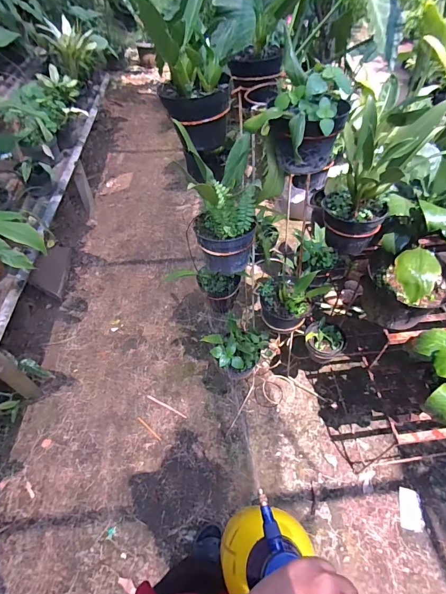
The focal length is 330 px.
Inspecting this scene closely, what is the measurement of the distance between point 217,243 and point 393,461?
1.29 meters

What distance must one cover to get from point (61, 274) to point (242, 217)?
184.2cm

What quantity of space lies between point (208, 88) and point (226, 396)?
1306mm

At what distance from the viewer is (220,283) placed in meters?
1.10

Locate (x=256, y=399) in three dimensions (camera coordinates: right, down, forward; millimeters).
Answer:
(166, 507, 1590)

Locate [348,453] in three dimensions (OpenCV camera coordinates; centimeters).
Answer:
(55.3, 68.6, 139.9)

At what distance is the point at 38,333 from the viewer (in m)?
1.95

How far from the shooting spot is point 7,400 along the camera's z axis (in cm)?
157.4

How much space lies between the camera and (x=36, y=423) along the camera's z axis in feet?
5.21

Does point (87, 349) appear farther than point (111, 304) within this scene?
No

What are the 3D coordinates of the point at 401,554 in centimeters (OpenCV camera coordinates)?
(67.0, 96.6, 118.5)

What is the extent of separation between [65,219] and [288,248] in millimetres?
2118

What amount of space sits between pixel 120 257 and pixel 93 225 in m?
0.46

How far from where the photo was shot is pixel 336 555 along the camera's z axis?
1.17 m

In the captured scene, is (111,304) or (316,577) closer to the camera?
(316,577)

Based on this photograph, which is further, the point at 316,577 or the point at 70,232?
the point at 70,232

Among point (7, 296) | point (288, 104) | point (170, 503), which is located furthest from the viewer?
point (7, 296)

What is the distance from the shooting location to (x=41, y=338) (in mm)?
1938

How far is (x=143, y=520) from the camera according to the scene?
51.01 inches

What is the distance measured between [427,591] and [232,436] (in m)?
0.87

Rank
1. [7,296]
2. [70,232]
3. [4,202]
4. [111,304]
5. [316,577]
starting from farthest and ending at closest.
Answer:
[70,232]
[111,304]
[4,202]
[7,296]
[316,577]

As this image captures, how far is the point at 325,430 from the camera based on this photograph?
1.47m

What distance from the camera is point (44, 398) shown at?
1.67 meters
